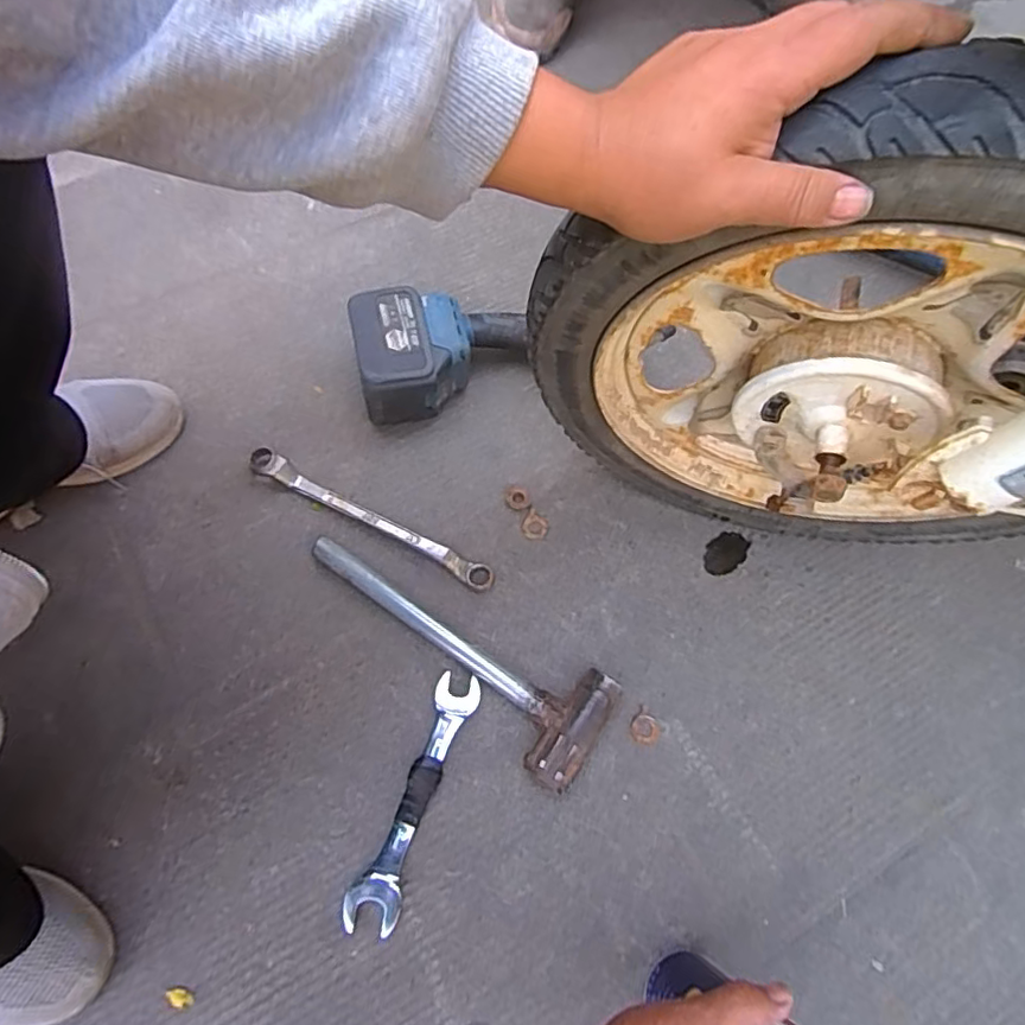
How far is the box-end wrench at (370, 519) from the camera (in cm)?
60.2
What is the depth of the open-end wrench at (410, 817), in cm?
52.2
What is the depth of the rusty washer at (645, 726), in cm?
55.4
